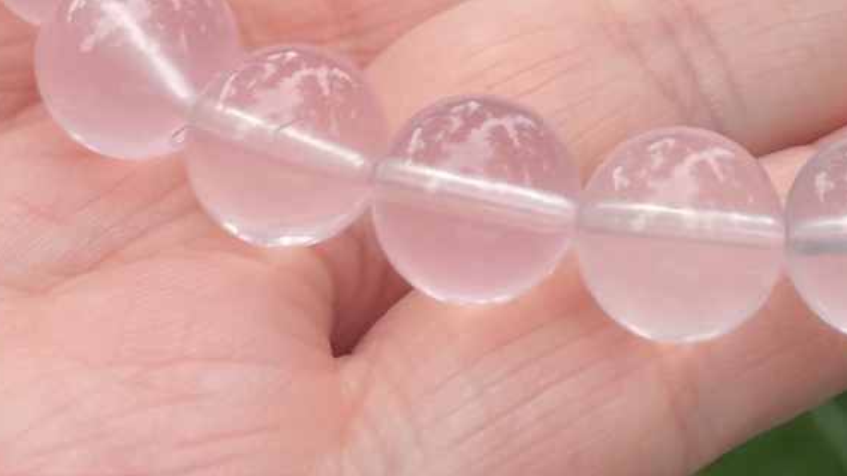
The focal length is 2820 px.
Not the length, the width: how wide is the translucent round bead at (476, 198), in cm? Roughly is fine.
1
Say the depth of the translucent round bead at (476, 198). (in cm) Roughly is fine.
14
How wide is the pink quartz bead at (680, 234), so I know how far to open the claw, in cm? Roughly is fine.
1
